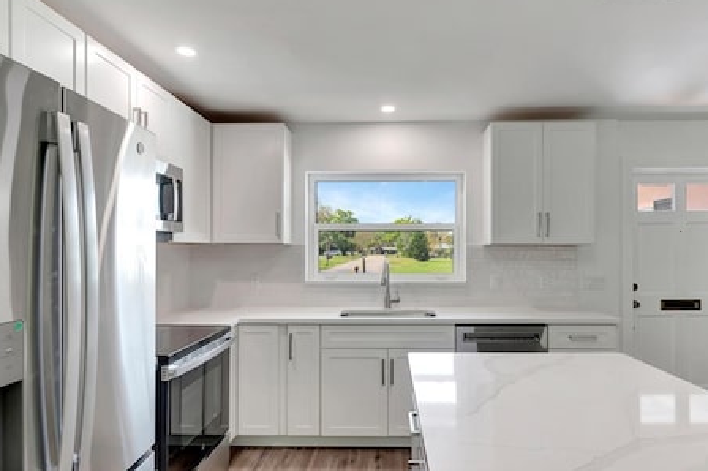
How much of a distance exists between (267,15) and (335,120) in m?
1.72

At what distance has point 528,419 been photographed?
1.27 metres

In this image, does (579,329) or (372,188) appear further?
(372,188)

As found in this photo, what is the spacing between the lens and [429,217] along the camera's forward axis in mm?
3887

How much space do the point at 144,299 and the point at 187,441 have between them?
1.07 metres

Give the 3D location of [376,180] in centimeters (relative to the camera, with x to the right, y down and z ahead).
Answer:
(20, -46, 391)

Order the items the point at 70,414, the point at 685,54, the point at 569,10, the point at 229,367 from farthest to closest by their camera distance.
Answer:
the point at 229,367, the point at 685,54, the point at 569,10, the point at 70,414

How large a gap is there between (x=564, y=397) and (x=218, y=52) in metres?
2.30

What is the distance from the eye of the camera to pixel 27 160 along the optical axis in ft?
3.59

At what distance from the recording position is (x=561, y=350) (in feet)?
10.2

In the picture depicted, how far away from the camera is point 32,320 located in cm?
110

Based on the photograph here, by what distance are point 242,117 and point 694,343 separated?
13.5ft

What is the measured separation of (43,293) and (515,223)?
3.04 m

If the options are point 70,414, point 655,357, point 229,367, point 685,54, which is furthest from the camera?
point 655,357

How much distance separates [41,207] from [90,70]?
123cm

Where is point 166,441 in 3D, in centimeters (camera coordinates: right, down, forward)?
(-83, 92, 211)

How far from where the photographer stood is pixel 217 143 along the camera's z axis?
3.57 m

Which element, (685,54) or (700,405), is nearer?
(700,405)

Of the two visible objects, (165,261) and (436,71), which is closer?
(436,71)

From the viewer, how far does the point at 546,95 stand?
3.14 metres

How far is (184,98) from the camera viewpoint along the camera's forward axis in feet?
10.9

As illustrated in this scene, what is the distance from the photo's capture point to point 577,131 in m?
3.40

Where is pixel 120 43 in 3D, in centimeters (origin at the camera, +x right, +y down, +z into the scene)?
(-116, -96, 240)
